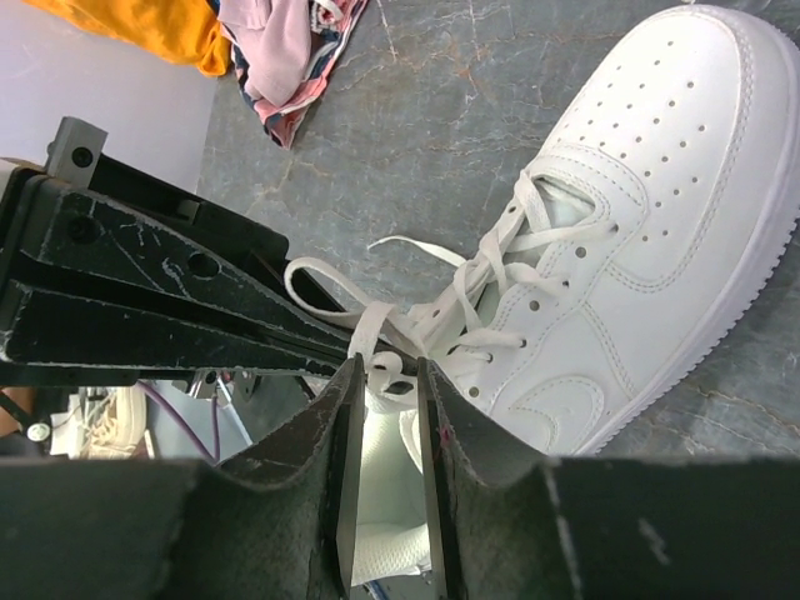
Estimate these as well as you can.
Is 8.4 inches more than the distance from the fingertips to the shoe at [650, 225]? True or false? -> true
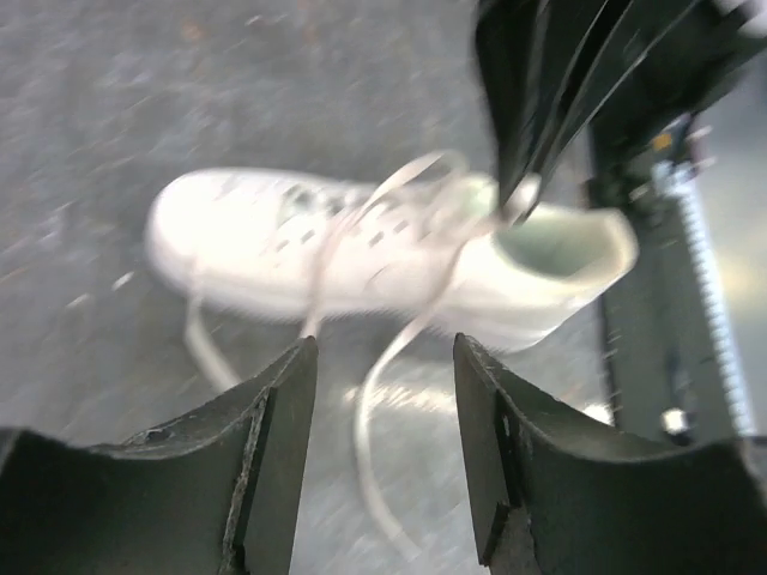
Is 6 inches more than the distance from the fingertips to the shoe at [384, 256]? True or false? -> true
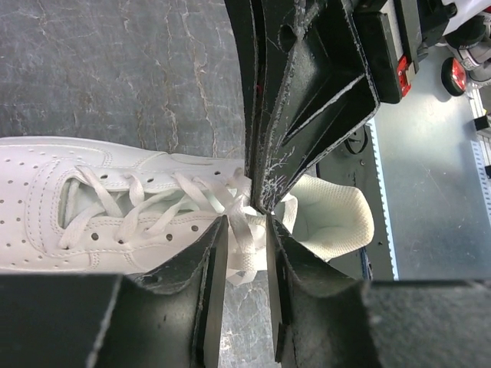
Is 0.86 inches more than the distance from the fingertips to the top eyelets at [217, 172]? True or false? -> false
